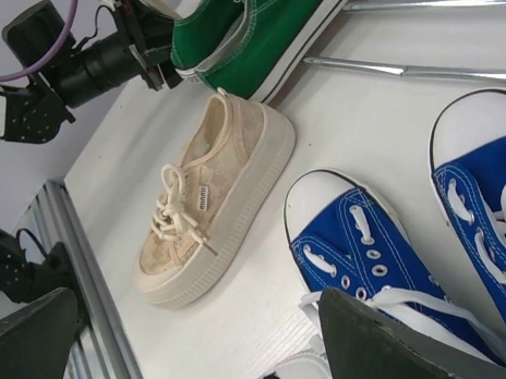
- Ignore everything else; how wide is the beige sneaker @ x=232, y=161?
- 100 millimetres
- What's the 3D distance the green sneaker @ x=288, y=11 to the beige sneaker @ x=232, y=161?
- 156 millimetres
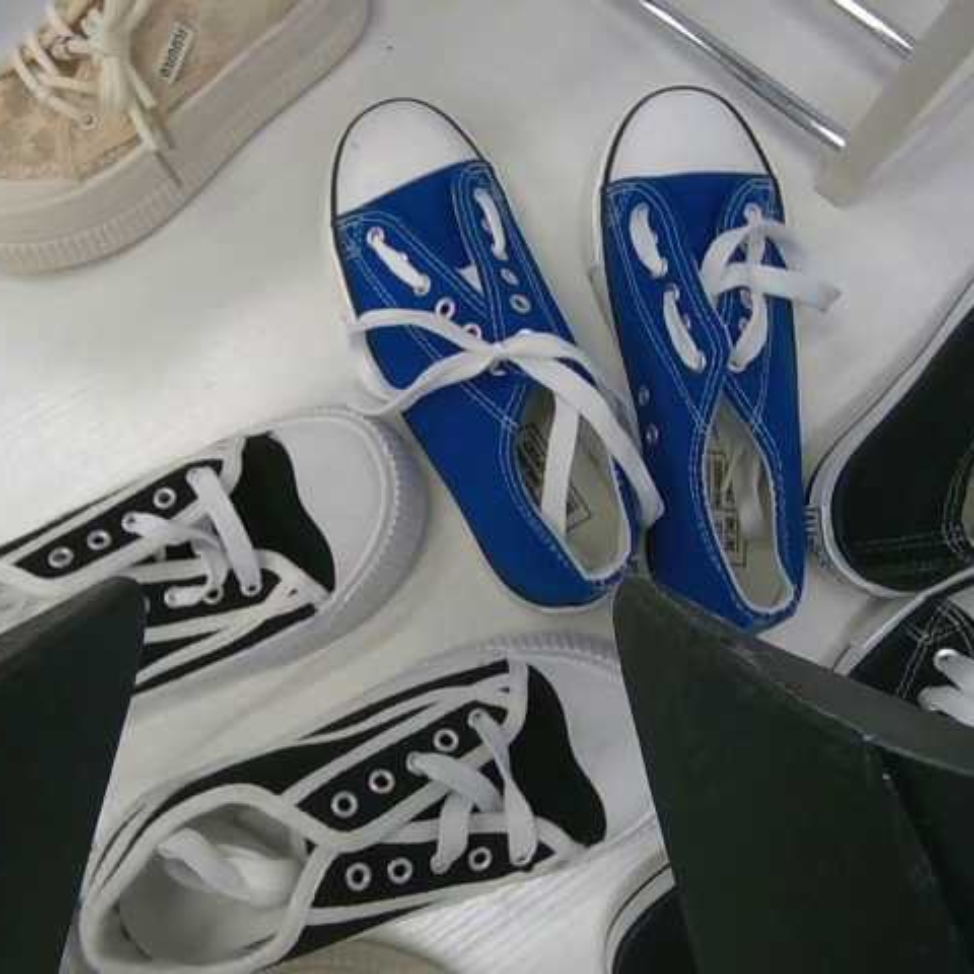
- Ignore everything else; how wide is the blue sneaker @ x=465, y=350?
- 85 millimetres
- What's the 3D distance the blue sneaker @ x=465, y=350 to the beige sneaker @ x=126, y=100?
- 184 millimetres
